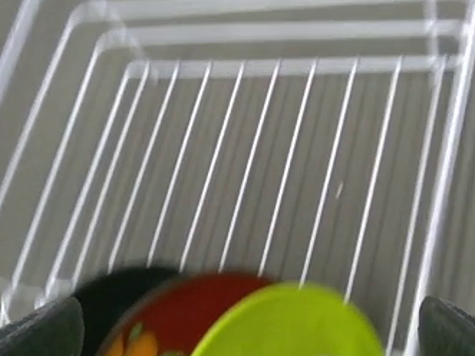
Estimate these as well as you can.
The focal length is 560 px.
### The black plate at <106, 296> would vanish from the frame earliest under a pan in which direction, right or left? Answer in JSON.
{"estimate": "right"}

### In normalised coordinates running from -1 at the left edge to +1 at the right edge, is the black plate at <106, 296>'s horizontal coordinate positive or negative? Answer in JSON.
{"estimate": "negative"}

